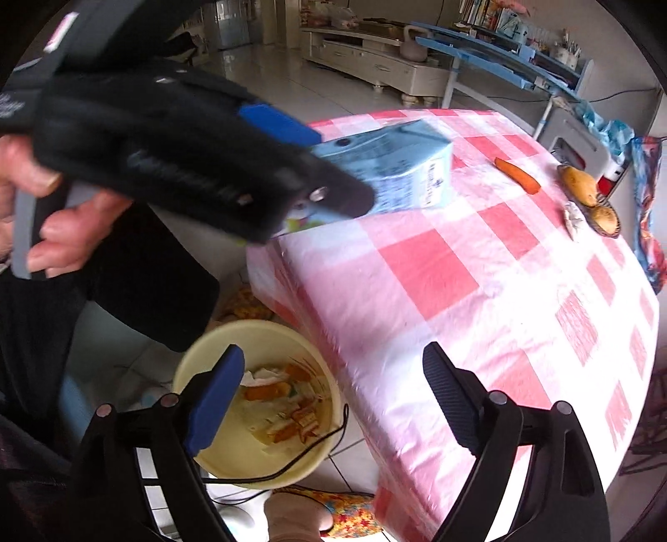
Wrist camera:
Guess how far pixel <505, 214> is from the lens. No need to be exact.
The camera is 19 centimetres from pixel <505, 214>.
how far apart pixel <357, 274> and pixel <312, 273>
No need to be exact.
Best guess: 3 centimetres.
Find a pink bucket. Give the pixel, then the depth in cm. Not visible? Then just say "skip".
skip
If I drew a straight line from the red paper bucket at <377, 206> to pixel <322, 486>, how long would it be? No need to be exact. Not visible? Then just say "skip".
skip
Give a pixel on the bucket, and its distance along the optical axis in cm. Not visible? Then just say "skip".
<250, 450>, 35 centimetres
